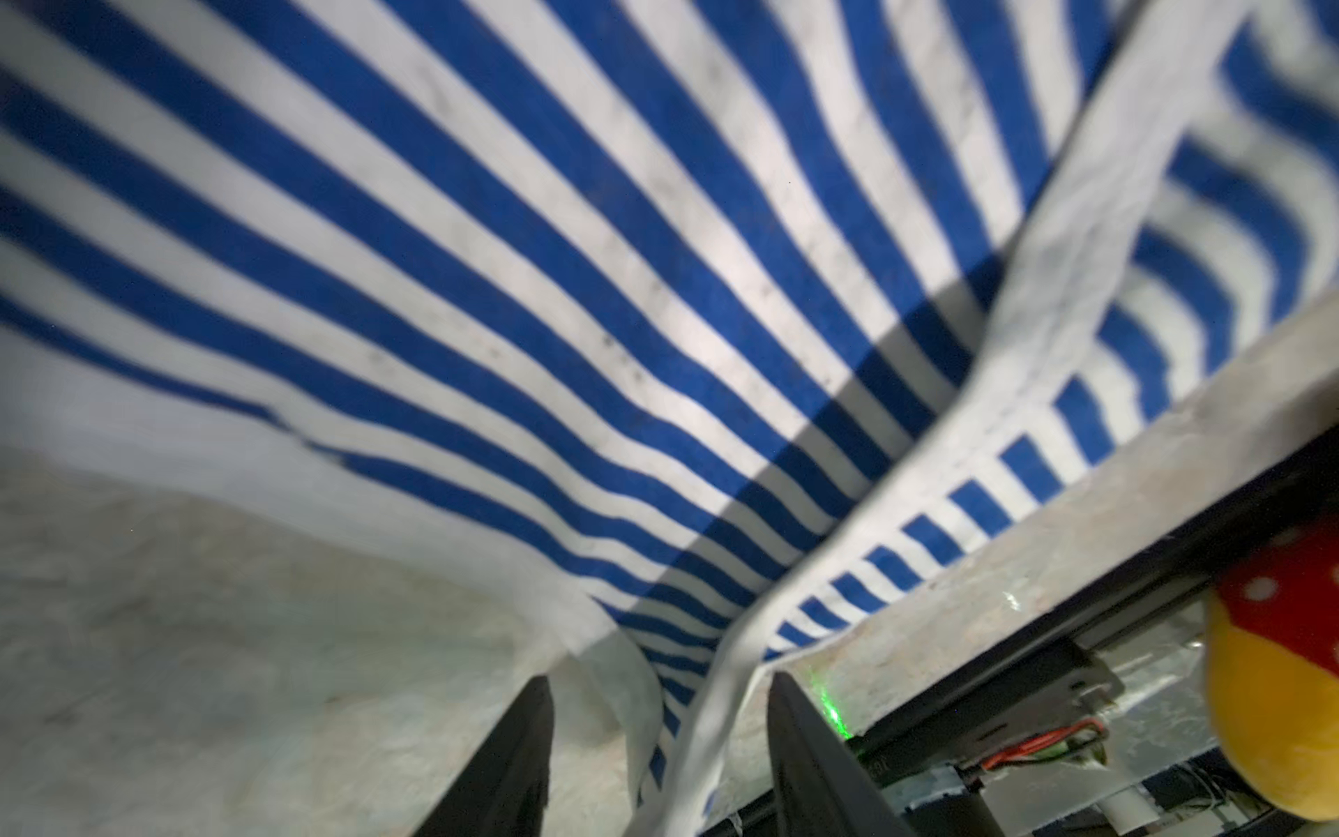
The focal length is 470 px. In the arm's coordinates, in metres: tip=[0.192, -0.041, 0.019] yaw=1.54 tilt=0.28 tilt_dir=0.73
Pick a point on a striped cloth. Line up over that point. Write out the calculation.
Striped cloth: pixel (593, 259)
Spot straight below the gripper: (644, 623)
Gap right in the picture ≈ -0.005 m
Gap up in the picture ≈ 0.078 m
Picture right, in the arm's axes = (cos(yaw), sin(yaw)) = (cos(1.54), sin(1.54)) = (0.031, 1.000)
Picture up, in the arm's axes = (-sin(yaw), cos(yaw)) = (-1.000, 0.031)
Move = gap right · picture right + gap up · picture up = -0.005 · (0.031, 1.000) + 0.078 · (-1.000, 0.031) = (-0.078, -0.003) m
New position = tip + move = (0.192, -0.041) + (-0.078, -0.003) = (0.114, -0.044) m
Length of the move = √((-0.078)² + (-0.003)²) = 0.078 m
Lined up already (within 0.02 m)? 0.078 ≥ 0.02, so no
